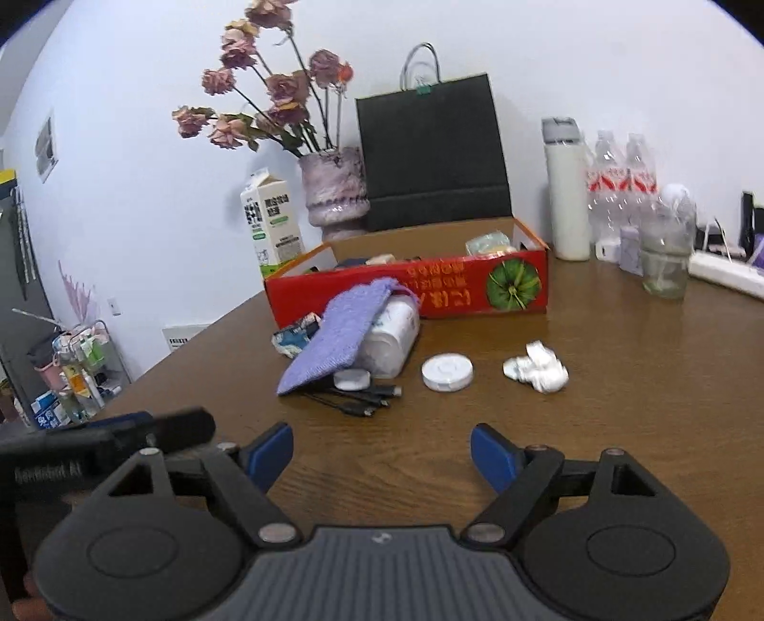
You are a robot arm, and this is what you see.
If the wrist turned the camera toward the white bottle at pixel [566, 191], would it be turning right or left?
right
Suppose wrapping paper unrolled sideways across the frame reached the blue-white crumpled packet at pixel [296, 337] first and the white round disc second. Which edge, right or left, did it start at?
left
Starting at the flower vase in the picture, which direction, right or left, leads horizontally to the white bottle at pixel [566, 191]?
right
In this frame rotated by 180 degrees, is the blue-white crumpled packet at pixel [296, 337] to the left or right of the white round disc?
right
